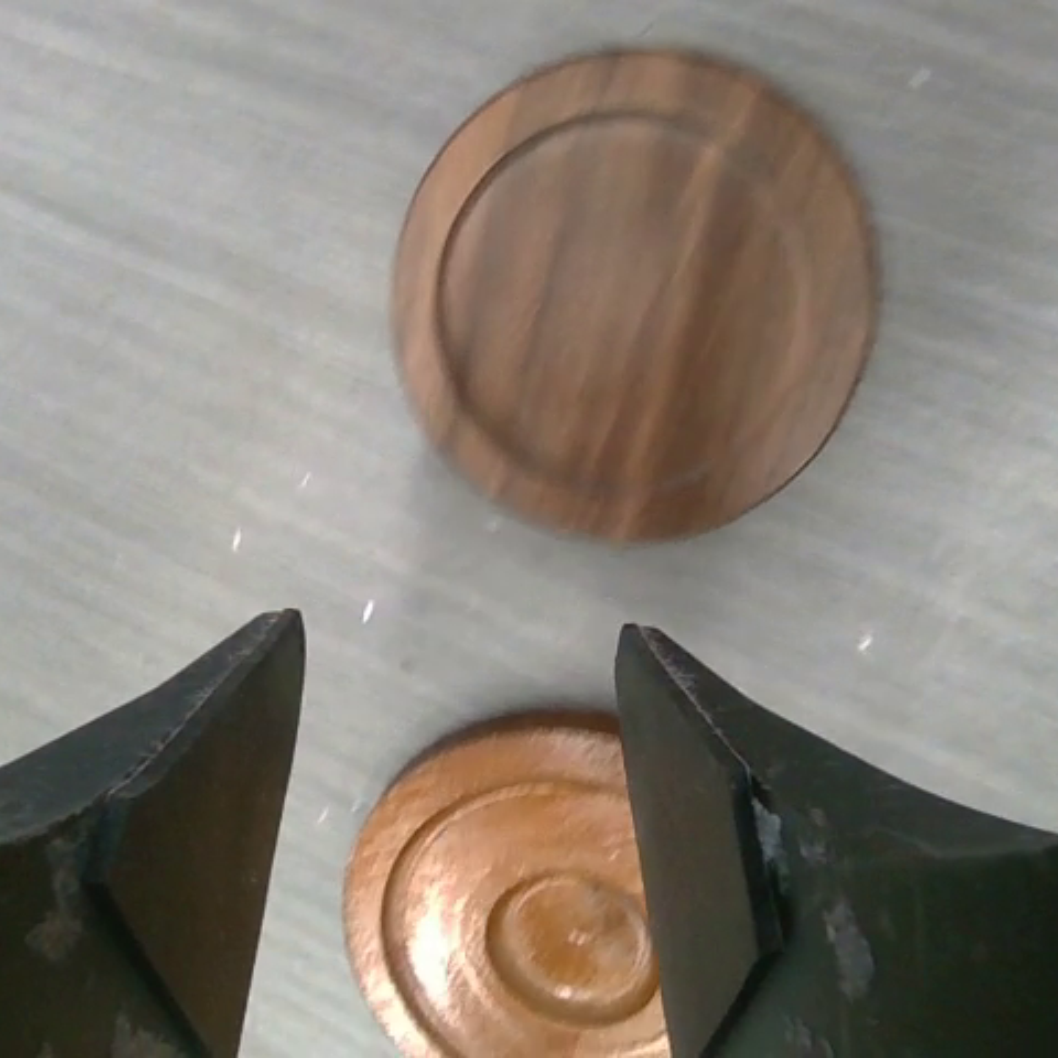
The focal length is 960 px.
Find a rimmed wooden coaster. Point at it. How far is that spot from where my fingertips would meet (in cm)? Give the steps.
Where the fingertips would meet: pixel (450, 640), depth ~ 14.9 cm
Rimmed wooden coaster: pixel (638, 258), depth ~ 17.5 cm
Forward = object depth - fingertip depth = 17.5 - 14.9 = 2.6 cm
Right of the fingertips ~ 3.4 cm
Down from the fingertips ~ -6.7 cm
Straight-line distance = sqrt(forward**2 + right**2 + down**2) = sqrt(2.6**2 + 3.4**2 + (-6.7)**2) = 8.0 cm
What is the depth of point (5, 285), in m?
0.218
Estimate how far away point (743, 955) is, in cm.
7.9
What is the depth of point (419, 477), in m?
0.203
